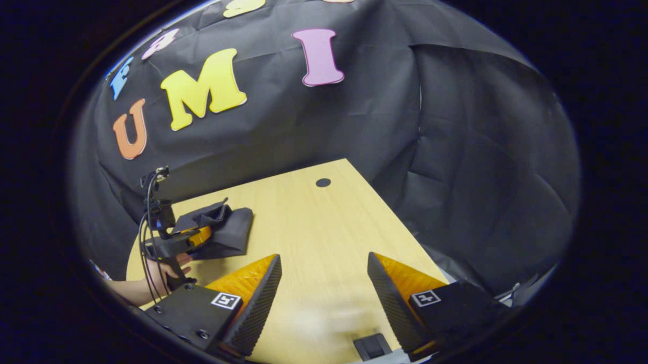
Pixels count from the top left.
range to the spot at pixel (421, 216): 960 millimeters
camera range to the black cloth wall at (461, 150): 580 millimeters
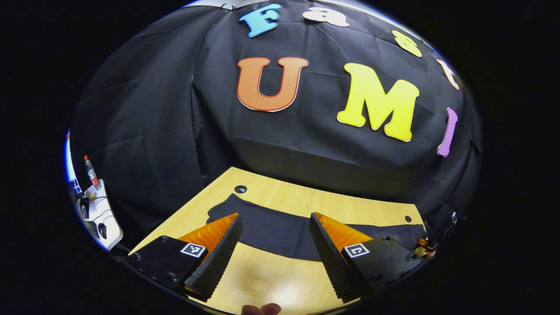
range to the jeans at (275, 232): 358 millimeters
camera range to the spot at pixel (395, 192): 506 millimeters
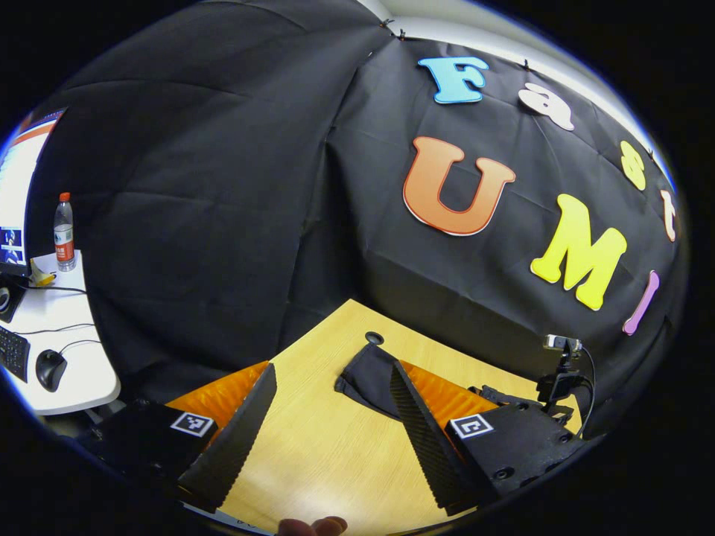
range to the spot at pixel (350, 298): 805 millimeters
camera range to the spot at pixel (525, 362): 582 millimeters
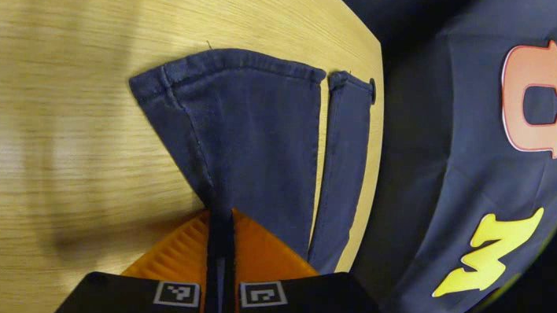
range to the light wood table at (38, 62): 58 millimeters
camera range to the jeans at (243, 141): 162 millimeters
